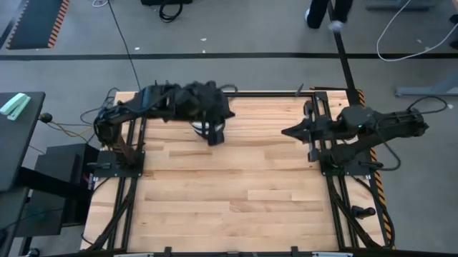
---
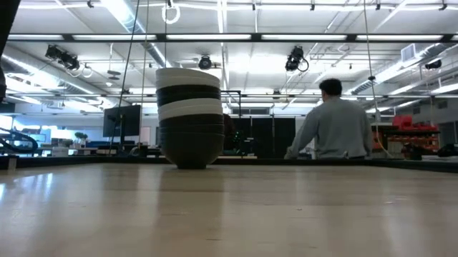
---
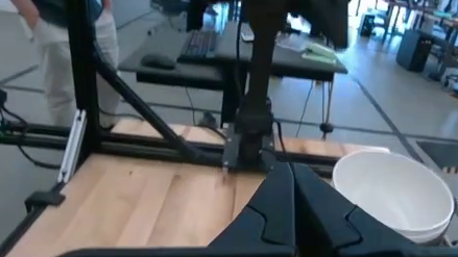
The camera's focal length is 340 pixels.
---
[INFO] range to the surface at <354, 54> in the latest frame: 5.11 m.
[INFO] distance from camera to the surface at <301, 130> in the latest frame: 2.67 m.
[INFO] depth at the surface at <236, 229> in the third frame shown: 0.07 m.
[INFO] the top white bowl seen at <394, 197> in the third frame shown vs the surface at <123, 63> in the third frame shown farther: The surface at <123, 63> in the third frame shown.
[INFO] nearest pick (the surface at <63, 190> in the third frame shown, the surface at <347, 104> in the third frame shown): The surface at <63, 190> in the third frame shown.
